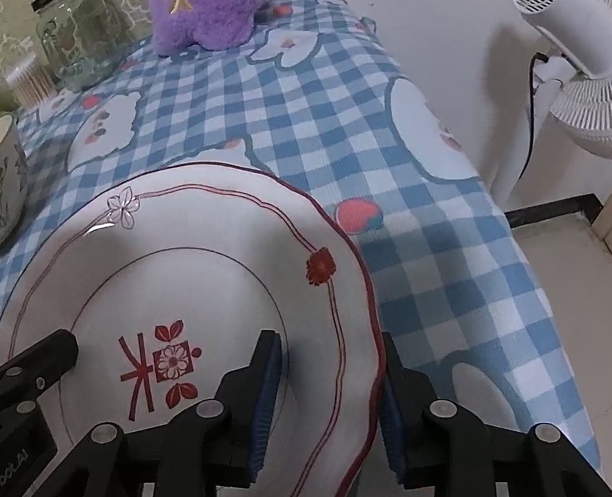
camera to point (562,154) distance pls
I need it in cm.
Maybe 72.6 centimetres.
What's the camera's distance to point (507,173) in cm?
Looks like 49.4 centimetres.
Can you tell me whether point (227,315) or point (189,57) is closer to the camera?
The nearer one is point (227,315).
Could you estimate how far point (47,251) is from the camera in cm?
About 14.5 centimetres from the camera.
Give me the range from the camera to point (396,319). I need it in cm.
It's about 13.5 centimetres away.
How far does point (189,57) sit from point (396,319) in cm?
roughly 31.9 centimetres
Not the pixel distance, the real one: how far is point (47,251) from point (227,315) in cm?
About 10.3 centimetres.
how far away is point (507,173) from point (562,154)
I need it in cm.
Just about 44.0 centimetres.
